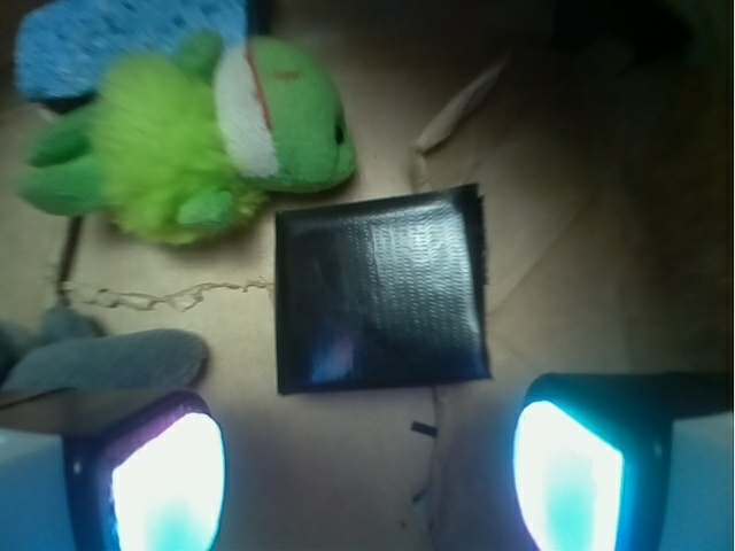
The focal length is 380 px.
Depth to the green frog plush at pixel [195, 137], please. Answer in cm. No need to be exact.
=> 8
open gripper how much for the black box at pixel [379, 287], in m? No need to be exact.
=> 0.04
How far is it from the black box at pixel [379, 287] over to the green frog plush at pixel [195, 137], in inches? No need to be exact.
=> 2
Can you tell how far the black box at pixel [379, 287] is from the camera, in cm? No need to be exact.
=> 8
